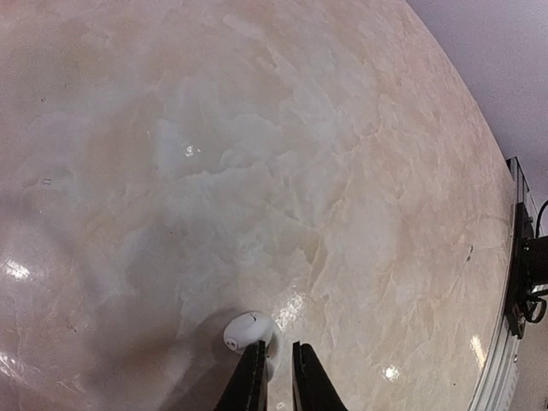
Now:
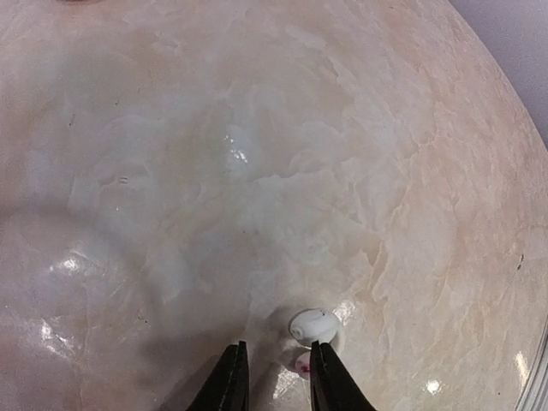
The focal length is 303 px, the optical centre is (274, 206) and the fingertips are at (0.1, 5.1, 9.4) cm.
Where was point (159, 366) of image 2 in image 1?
[94, 376]
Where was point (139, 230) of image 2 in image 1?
[63, 233]
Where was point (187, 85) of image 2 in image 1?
[115, 78]
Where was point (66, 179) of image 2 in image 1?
out of view
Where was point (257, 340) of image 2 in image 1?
[191, 347]
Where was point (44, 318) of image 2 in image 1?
out of view
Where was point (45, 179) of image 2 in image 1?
out of view
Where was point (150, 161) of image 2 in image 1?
[75, 160]
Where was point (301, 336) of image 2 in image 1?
[236, 342]
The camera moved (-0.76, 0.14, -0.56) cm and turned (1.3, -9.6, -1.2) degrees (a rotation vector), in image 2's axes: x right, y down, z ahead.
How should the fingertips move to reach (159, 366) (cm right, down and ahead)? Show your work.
In image 1: (94, 376)
Lens distortion: too large to triangulate
Estimated depth ≈ 9.0 cm
Right of the camera ≈ -4.0 cm
Down from the camera ≈ 5.6 cm
Offset = (right, down, depth) - fingertips = (-4.0, 5.6, 9.0) - (0.1, 5.1, 9.4) = (-4.1, 0.5, -0.4) cm
Would closing now pinch that exact spot? maybe
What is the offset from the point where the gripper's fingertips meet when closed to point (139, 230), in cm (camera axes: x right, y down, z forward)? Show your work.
In image 1: (63, 233)
Lens distortion: too large to triangulate
Estimated depth ≈ 10.0 cm
Right of the camera ≈ -4.8 cm
Down from the camera ≈ 0.9 cm
Offset = (right, down, depth) - fingertips = (-4.8, 0.9, 10.0) - (0.1, 5.1, 9.4) = (-4.9, -4.2, 0.6) cm
Would closing now pinch that exact spot? no
